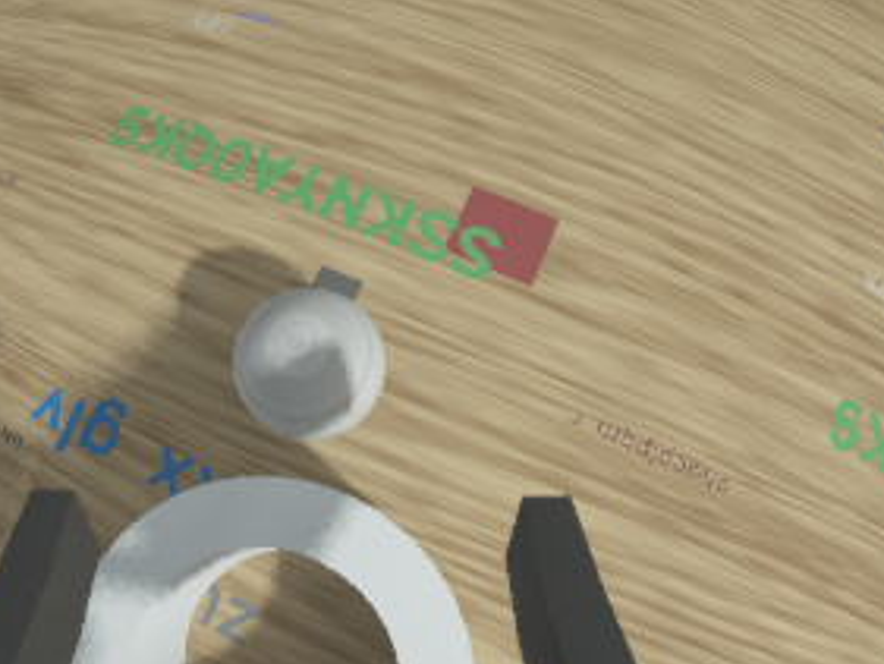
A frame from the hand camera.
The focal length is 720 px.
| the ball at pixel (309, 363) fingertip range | 7.1 centimetres |
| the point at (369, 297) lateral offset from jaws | 1.6 centimetres right |
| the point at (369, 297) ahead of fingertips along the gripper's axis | 12.4 centimetres |
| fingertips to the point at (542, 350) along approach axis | 10.3 centimetres |
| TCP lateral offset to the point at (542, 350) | 7.6 centimetres right |
